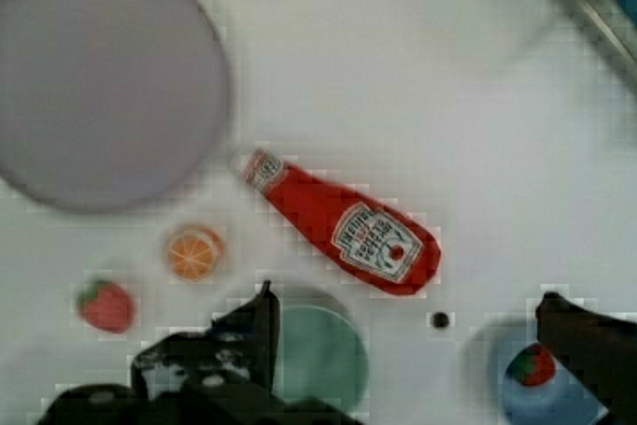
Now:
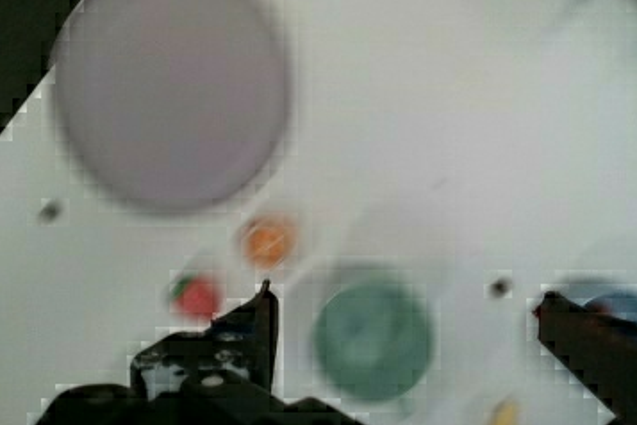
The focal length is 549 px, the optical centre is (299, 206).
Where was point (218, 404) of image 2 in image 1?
on the gripper
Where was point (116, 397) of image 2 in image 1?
on the gripper
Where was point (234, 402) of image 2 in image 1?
on the gripper
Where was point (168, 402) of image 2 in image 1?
on the gripper
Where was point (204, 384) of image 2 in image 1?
on the gripper
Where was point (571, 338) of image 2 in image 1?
on the gripper
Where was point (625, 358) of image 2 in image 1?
on the gripper
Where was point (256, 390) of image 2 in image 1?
on the gripper
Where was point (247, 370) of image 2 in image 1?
on the gripper
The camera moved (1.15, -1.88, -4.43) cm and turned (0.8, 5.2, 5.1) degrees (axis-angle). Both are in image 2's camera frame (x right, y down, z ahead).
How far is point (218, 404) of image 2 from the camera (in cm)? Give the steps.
Match in image 1: it moves with the camera, so can't triangulate
Depth by eye ≈ 9.4 cm
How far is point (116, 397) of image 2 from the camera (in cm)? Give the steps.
Match in image 1: it moves with the camera, so can't triangulate
Depth by eye ≈ 9.5 cm
